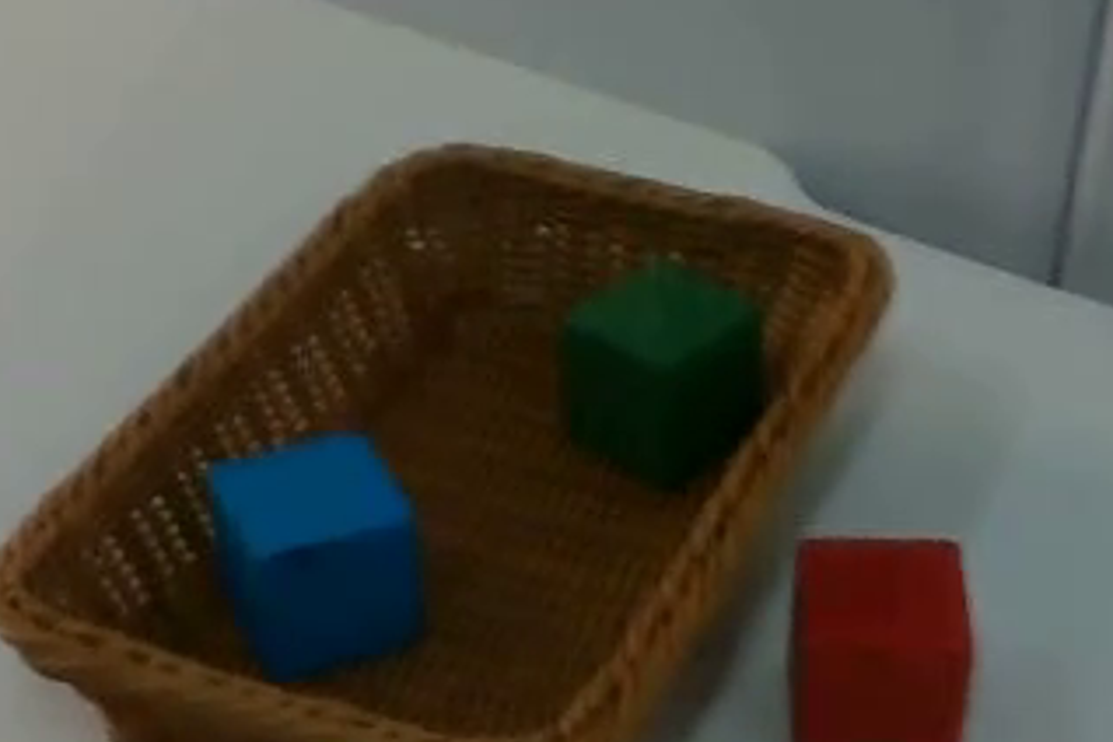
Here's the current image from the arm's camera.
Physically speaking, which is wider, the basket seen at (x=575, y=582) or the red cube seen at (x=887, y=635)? the basket
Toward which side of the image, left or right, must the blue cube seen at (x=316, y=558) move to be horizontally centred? right
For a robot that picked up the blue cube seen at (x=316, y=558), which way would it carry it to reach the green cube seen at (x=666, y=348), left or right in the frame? right
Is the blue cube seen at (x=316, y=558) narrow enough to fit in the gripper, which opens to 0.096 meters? yes
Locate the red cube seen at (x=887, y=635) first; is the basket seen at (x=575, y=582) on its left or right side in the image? left
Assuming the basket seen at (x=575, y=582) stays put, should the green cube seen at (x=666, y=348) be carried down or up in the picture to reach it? down
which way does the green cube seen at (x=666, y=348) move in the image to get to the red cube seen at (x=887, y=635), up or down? down
